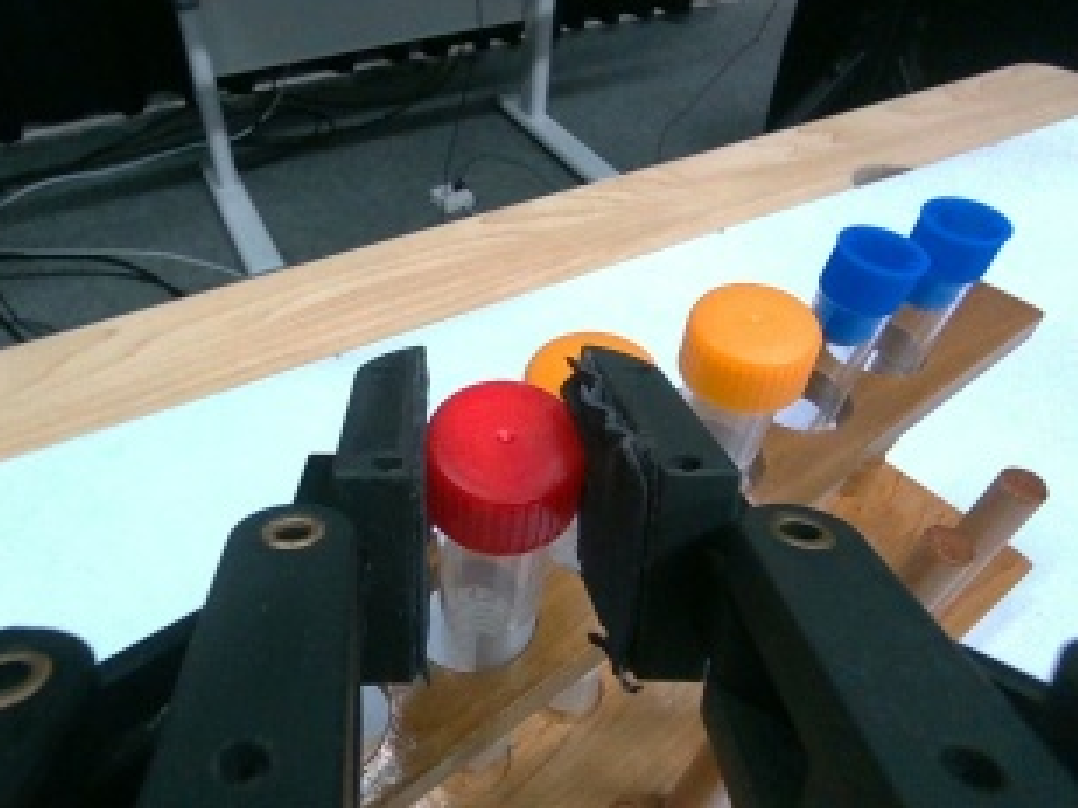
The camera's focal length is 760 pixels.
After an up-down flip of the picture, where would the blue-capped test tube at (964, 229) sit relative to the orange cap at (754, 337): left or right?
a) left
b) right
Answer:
b) right
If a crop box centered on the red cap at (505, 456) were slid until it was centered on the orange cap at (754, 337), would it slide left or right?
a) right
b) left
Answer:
a) right
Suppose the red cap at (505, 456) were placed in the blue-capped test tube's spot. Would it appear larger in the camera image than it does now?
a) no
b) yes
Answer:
a) no
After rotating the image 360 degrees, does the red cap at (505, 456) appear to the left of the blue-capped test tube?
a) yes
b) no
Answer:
a) yes
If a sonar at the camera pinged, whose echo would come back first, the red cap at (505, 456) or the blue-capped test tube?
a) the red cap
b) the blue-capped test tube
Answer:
a) the red cap
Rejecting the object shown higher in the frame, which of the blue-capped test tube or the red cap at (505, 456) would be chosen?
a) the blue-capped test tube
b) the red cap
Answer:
b) the red cap
